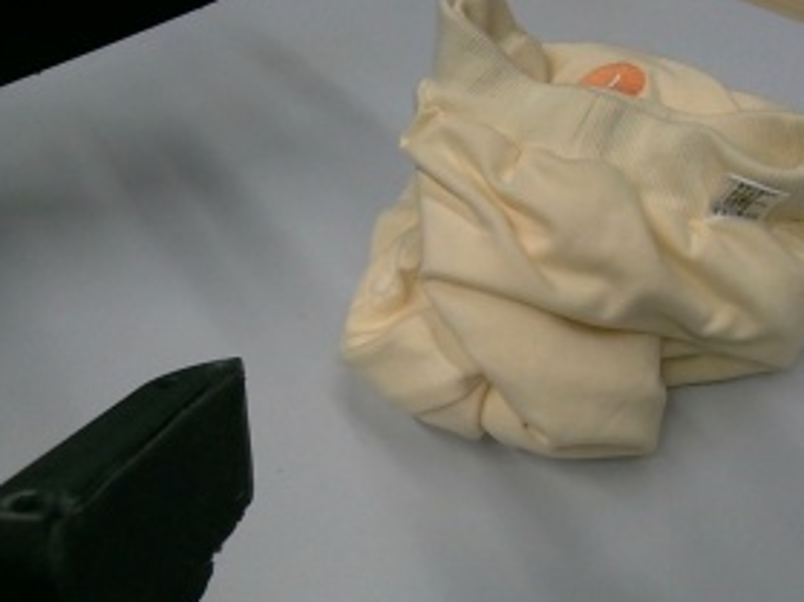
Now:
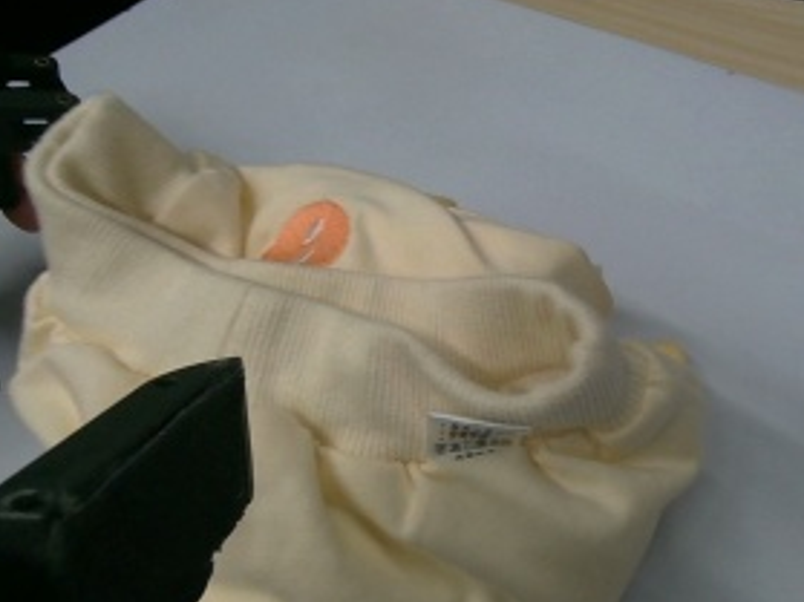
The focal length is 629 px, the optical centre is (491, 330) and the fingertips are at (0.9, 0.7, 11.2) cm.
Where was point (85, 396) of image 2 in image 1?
[476, 151]
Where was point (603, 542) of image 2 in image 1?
out of view
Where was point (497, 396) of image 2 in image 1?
[773, 169]
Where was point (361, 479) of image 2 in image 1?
[665, 220]
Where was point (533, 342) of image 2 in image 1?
[786, 151]
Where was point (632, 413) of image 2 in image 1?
out of view
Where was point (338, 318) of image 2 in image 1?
[658, 119]
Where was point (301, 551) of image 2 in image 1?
[637, 244]
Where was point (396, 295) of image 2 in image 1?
[685, 118]
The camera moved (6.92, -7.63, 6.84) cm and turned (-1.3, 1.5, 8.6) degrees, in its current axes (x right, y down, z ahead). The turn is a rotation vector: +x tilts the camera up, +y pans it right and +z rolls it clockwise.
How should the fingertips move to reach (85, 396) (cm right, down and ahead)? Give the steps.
Match in image 1: (476, 151)
Lens distortion: small
Corrected for the turn = (476, 151) rotated by (1.3, -1.5, -8.6) degrees = (432, 141)
Parallax in x = 432 - 85 = 347 px
Pixels from centre = 432 - 491 = -59 px
Depth = (focal length · move right - pixels from centre · move ahead) / parallax = (629 · 6.92 - (-59) · 6.84) / 347 = (4352.68 - (-403.56)) / 347 = 4756.24 / 347 = 13.7 cm
Right of the camera ≈ -9.0 cm
Down from the camera ≈ 1.4 cm
Offset = (right, down, depth) - fingertips = (-9.0, 1.4, 13.7) - (0.9, 0.7, 11.2) = (-9.9, 0.7, 2.5) cm
Between the fingers? no
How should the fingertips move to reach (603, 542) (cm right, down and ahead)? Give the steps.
Match in image 1: out of view, so can't triangulate
Depth ≈ 13.2 cm
Right of the camera = (x - centre x) · depth / focal length = (603 - 491) · 13.2 / 629 = 2.4 cm
Down from the camera = (y - centre y) · depth / focal length = (542 - 330) · 13.2 / 629 = 4.4 cm
Offset = (right, down, depth) - fingertips = (2.4, 4.4, 13.2) - (0.9, 0.7, 11.2) = (1.5, 3.7, 2.0) cm
Between the fingers? no
